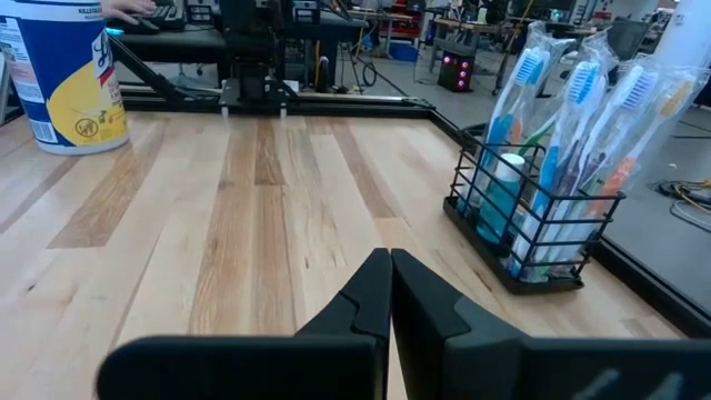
> Estimate the distance from the camera to the wipes canister @ (61, 72). A rough figure will do.
42 centimetres
> Estimate the distance from the camera to pixel (408, 278). A rough figure will do.
8 centimetres
> Estimate the distance from the camera to the toothbrush wrappers @ (600, 77). A rough figure will do.
27 centimetres
> Estimate the distance from the camera to pixel (131, 108). A rough figure will do.
65 centimetres
> Estimate the distance from the camera to pixel (36, 363). A rough figure will do.
23 centimetres
> Estimate the distance from the camera to pixel (282, 275). A rough figure will do.
32 centimetres
> How far is pixel (689, 125) from me, looking through this camera? A rough figure will do.
467 centimetres
